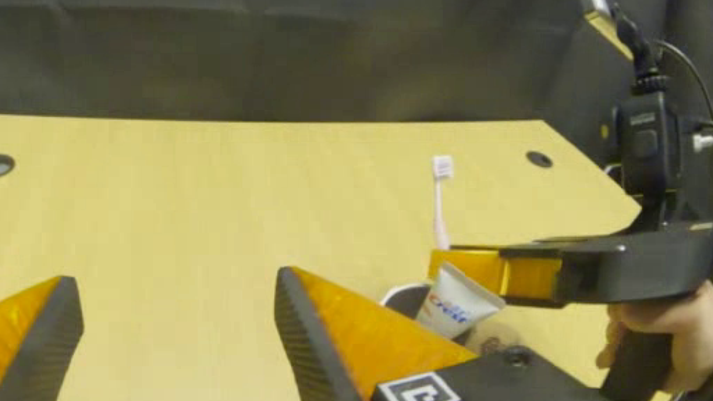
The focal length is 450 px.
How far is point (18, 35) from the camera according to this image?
1.645ft

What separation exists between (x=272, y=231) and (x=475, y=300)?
0.288 m

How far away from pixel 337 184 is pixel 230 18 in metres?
0.348

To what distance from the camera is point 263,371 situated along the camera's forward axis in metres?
0.361

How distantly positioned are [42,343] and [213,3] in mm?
668

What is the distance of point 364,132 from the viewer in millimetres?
773

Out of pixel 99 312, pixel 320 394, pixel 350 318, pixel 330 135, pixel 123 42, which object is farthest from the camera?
pixel 330 135

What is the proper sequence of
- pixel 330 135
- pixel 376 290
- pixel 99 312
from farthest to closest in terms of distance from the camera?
pixel 330 135
pixel 376 290
pixel 99 312

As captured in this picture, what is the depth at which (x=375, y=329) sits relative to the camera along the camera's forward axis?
12.4cm

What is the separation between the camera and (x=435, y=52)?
0.792 metres

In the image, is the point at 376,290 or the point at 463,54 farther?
the point at 463,54

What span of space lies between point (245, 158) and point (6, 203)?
0.343 metres

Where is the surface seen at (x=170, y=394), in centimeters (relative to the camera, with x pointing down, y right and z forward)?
(19.0, -12.7, 31.3)

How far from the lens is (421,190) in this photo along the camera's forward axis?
663mm

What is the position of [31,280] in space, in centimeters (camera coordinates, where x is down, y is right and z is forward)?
(11.0, -29.9, 34.4)

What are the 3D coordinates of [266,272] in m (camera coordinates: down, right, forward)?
(0.087, -0.089, 0.460)

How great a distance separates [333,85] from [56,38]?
0.497m

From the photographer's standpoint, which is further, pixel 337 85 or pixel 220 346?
pixel 337 85

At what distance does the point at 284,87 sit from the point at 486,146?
16.01 inches

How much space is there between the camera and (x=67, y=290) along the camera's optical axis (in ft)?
0.392

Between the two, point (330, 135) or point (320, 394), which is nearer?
point (320, 394)

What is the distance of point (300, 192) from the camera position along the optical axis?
593mm

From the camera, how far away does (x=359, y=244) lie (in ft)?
1.753
